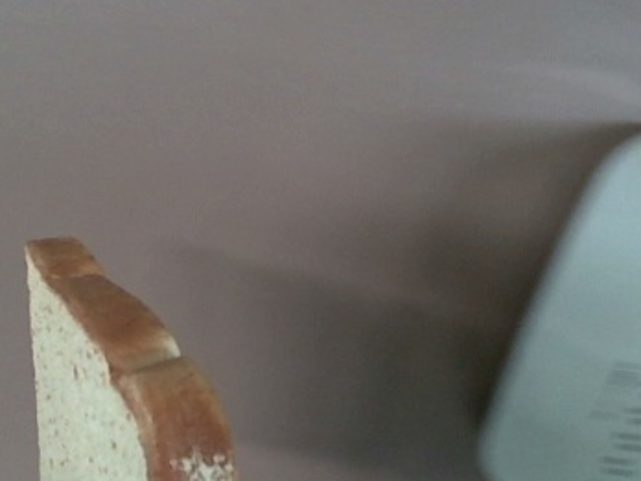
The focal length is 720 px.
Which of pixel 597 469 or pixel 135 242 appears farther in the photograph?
pixel 135 242

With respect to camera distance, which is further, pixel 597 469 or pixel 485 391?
pixel 485 391

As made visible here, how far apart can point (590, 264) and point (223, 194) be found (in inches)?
8.14

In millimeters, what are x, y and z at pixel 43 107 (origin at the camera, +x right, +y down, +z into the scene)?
(-157, -75, 394)

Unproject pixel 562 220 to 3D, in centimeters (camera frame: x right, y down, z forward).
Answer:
(14.3, -1.1, 45.2)

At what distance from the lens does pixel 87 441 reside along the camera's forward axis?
177mm

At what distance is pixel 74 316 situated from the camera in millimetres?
184

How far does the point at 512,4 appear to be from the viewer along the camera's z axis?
41.5 centimetres

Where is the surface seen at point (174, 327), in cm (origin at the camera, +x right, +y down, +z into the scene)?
(-9.2, 5.4, 43.8)

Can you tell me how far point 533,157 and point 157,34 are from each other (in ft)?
0.740

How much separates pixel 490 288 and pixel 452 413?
8.9 cm

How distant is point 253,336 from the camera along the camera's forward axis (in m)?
0.447

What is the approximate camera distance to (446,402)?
0.477 m

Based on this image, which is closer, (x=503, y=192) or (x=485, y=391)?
(x=503, y=192)

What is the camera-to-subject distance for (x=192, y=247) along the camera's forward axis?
426mm

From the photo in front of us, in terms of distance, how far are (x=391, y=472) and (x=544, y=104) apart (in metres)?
0.253

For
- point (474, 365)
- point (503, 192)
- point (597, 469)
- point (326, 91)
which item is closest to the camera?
point (597, 469)

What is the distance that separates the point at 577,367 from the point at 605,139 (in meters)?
0.138

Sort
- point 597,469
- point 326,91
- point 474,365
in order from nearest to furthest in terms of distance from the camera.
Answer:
point 597,469 → point 326,91 → point 474,365

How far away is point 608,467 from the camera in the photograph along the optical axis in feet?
1.120

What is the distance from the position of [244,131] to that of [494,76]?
0.143 m

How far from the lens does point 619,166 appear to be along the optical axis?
0.419 metres

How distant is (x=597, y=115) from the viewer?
437 millimetres
